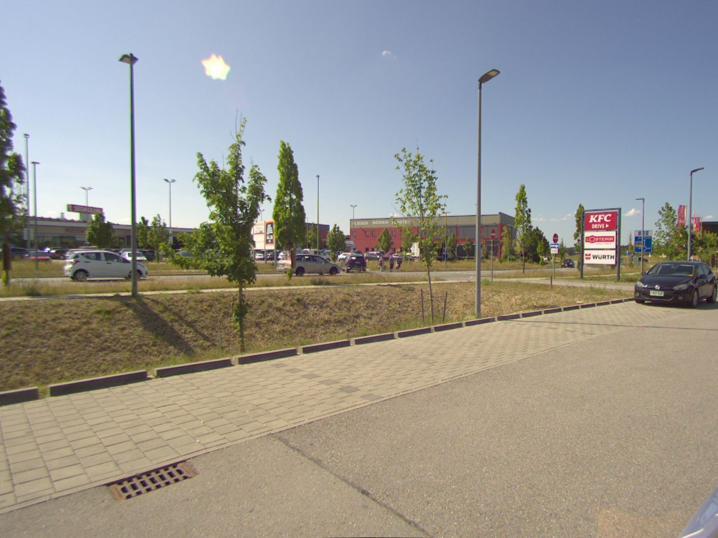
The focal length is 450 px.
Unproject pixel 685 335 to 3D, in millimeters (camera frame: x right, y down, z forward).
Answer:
(6531, 1272, 8670)

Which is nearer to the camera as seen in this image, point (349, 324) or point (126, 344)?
point (126, 344)

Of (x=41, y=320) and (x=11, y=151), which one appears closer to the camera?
(x=41, y=320)

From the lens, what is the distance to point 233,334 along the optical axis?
1371 cm

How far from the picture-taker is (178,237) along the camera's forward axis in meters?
12.2

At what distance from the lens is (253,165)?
10.7 m

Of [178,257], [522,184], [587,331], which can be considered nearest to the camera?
[587,331]

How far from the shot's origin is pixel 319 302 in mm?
16605

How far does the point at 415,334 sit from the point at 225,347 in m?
6.53

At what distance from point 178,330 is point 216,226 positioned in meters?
4.46

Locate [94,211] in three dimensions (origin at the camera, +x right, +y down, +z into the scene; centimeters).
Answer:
(-2345, -496, 4056)

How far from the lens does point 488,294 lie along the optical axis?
62.4ft

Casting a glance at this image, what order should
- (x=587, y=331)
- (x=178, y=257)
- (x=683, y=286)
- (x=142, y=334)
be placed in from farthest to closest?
(x=683, y=286) → (x=142, y=334) → (x=178, y=257) → (x=587, y=331)

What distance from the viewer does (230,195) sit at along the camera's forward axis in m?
11.2

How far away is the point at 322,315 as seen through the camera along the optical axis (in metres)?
16.0

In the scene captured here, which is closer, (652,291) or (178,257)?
(178,257)

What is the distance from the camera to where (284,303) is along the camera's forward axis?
1585cm

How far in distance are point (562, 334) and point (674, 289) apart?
812 cm

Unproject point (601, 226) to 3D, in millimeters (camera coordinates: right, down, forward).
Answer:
(15369, -2568, 27525)

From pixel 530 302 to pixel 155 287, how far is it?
14.3 m

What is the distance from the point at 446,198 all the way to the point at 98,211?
36178mm

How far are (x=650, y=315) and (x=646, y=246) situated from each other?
231 feet

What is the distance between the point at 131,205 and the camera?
13.8 meters
